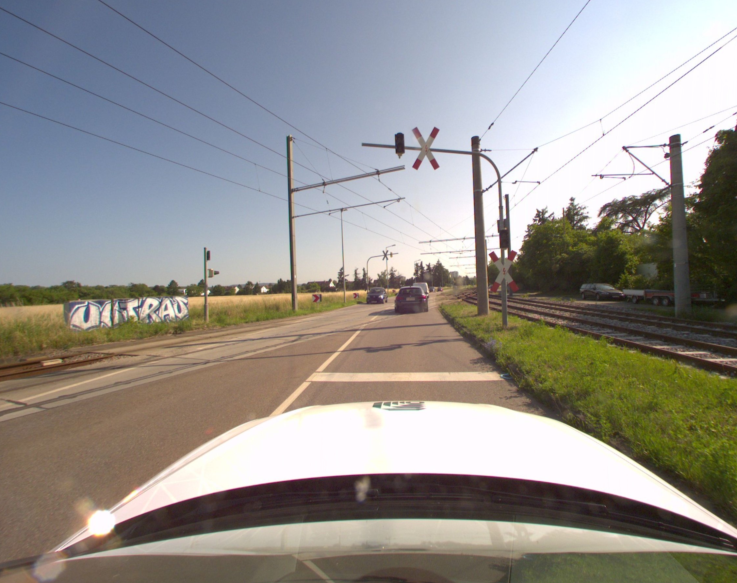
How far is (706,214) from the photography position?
17.8 m

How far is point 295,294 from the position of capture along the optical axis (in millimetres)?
19432

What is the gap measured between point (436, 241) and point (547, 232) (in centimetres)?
1483

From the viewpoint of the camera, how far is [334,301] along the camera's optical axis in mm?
28358

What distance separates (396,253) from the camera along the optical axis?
38.3 metres

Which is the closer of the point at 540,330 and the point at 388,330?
the point at 540,330

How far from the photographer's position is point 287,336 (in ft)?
31.9

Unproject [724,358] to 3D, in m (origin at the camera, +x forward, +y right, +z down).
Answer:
(5.54, 6.80, 1.27)

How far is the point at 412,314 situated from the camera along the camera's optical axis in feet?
52.5

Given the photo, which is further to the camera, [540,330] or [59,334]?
[59,334]

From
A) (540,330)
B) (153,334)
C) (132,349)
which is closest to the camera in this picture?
(540,330)

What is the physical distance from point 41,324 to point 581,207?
86.3 m

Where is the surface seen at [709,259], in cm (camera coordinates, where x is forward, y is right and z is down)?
(1680, 1991, -186)

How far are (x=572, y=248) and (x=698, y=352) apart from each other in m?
39.4

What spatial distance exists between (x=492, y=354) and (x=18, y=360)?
11.5 meters

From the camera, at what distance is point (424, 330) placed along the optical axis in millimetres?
10258

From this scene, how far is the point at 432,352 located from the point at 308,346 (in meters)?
3.05

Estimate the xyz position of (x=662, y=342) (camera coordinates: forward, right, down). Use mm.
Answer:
(7278, 7270, 1255)

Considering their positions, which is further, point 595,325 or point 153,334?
point 153,334

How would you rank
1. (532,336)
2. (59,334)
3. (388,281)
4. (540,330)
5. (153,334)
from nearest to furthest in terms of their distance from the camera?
(532,336)
(540,330)
(59,334)
(153,334)
(388,281)

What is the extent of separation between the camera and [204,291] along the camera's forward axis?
13703 millimetres

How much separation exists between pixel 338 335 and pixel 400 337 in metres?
1.83

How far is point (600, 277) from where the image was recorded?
1197 inches
